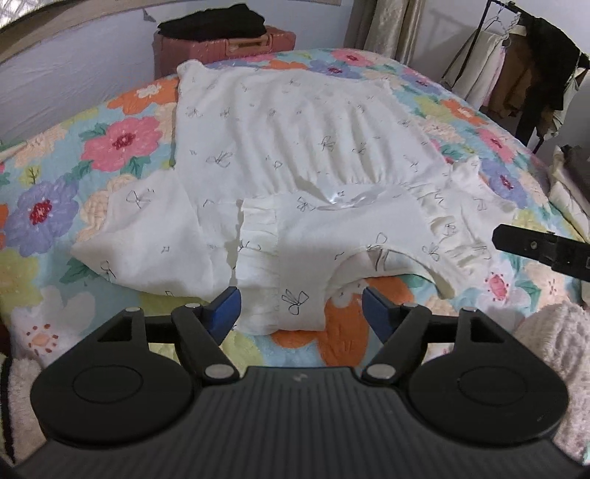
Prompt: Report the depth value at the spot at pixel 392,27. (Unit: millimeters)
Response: 1072 millimetres

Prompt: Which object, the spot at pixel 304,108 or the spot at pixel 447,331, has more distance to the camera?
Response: the spot at pixel 304,108

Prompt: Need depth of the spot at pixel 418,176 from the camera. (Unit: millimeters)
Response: 453 millimetres

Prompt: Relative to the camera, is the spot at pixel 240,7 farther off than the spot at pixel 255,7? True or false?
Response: false

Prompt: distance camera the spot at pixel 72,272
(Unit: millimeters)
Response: 261 millimetres

